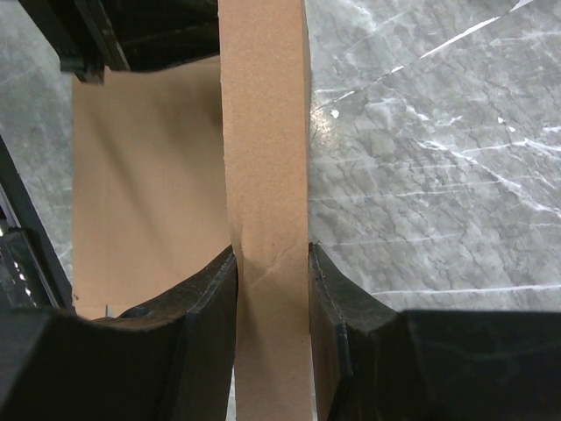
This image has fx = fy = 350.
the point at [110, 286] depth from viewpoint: 28.0 centimeters
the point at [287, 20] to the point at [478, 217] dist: 20.8 centimeters
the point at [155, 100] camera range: 27.3 centimeters
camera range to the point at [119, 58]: 16.1 centimeters
